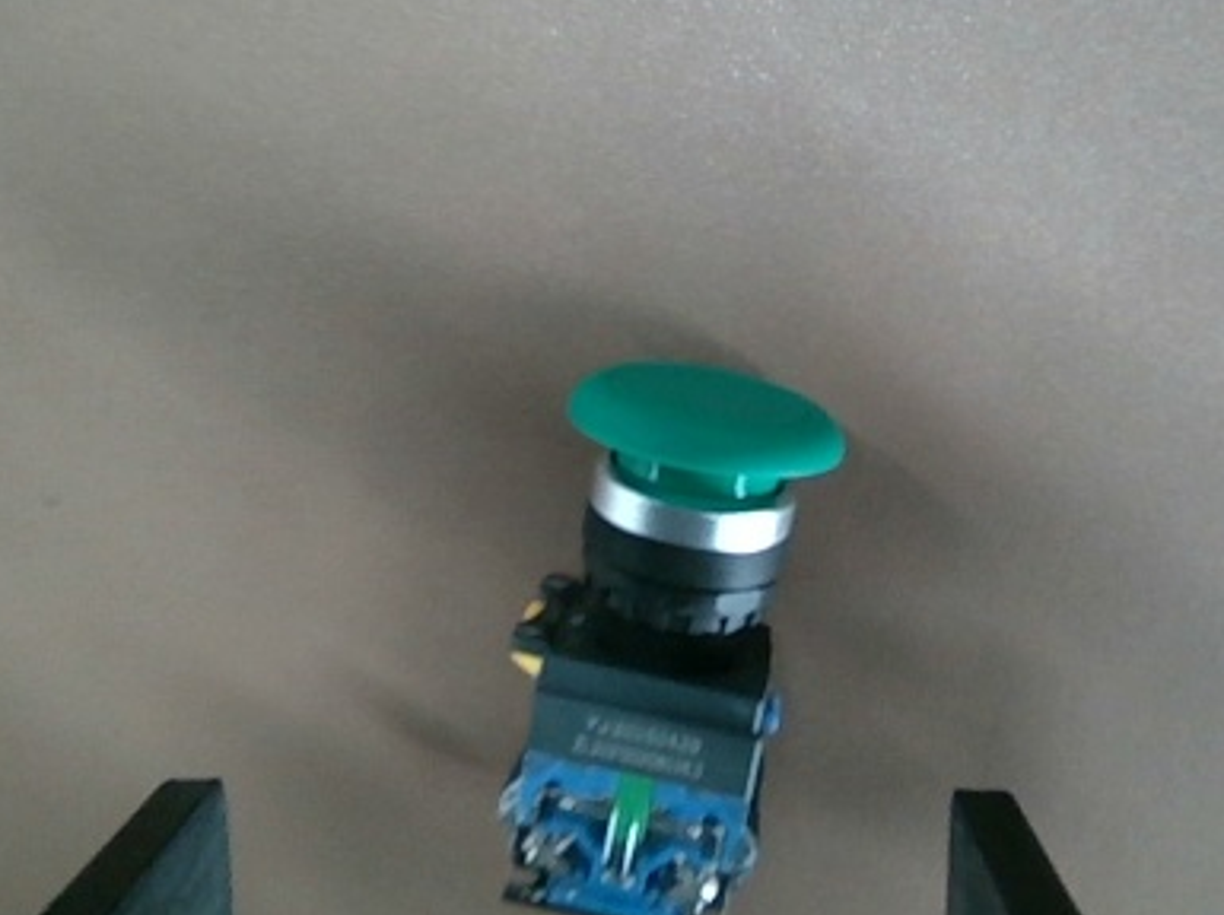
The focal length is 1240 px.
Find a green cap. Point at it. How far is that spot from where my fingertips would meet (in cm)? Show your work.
Where the fingertips would meet: at (600, 821), depth ~ 16.4 cm
Green cap: at (697, 433), depth ~ 16.3 cm
Ahead = object depth - fingertip depth = 16.3 - 16.4 = -0.1 cm
Right of the fingertips ~ 1.3 cm
Down from the fingertips ~ -5.2 cm
Distance = sqrt(ahead**2 + right**2 + down**2) = sqrt((-0.1)**2 + 1.3**2 + (-5.2)**2) = 5.4 cm
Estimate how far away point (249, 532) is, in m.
0.204
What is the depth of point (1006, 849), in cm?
13.1
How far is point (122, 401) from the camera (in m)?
0.202
